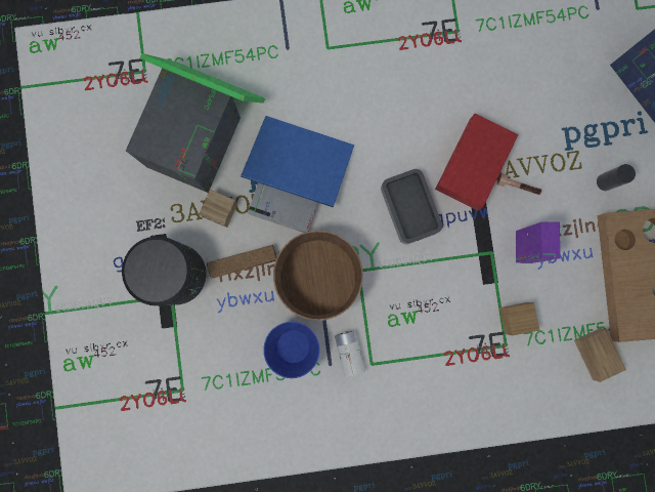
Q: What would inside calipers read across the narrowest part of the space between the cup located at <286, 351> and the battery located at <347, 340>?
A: 28 mm
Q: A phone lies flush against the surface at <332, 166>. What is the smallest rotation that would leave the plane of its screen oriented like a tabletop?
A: 20 deg
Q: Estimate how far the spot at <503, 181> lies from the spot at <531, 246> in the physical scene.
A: 99 mm
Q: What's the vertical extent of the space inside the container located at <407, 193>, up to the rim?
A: 16 mm
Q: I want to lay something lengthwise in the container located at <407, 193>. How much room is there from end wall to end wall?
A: 72 mm
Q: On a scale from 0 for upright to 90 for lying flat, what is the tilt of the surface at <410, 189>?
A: 90 deg
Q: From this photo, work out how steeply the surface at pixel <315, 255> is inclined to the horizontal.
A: 0 deg
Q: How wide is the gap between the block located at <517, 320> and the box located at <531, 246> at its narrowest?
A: 48 mm
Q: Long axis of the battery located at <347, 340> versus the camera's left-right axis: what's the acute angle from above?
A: 76 deg
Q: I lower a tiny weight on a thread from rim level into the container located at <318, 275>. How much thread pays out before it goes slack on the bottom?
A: 82 mm
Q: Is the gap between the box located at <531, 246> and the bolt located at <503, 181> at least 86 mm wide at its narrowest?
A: No
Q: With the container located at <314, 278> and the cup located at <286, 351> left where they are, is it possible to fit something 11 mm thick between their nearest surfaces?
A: No
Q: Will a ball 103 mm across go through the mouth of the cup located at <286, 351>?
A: No
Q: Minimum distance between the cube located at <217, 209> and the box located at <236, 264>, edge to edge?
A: 36 mm
